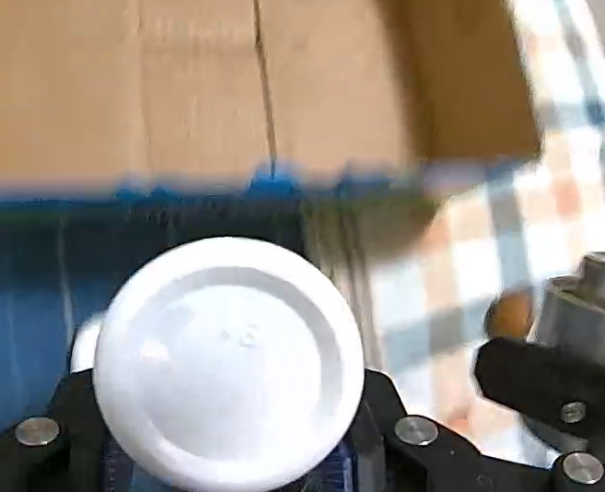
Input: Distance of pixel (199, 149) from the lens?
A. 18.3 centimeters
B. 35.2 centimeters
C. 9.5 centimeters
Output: B.
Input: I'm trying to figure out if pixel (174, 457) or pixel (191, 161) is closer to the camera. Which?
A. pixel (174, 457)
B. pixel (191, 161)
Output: A.
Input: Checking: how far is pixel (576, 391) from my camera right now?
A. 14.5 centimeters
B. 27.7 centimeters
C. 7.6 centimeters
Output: A.
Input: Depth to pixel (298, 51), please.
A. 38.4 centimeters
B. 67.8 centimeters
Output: A.
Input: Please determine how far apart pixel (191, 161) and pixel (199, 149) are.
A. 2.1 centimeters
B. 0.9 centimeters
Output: B.
